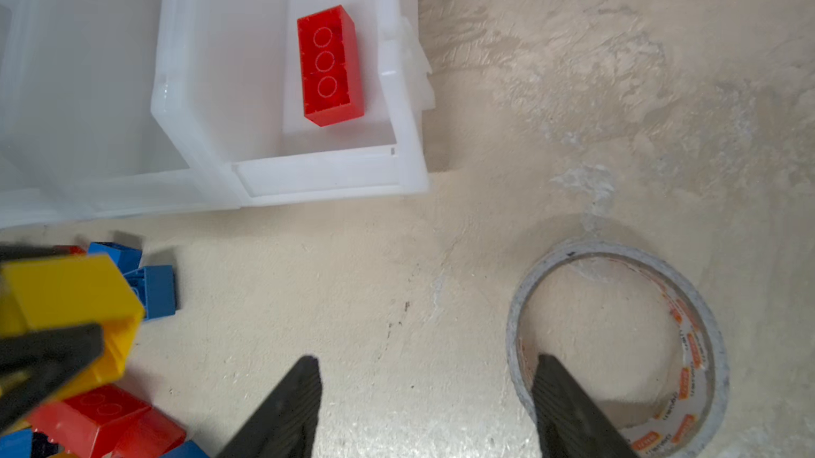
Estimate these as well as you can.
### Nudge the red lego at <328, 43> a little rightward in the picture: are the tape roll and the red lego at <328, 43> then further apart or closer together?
closer together

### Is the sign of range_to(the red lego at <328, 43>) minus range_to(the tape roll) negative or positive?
positive

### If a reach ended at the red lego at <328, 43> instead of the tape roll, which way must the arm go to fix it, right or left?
right

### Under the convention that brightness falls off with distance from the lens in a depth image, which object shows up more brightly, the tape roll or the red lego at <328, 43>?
the tape roll

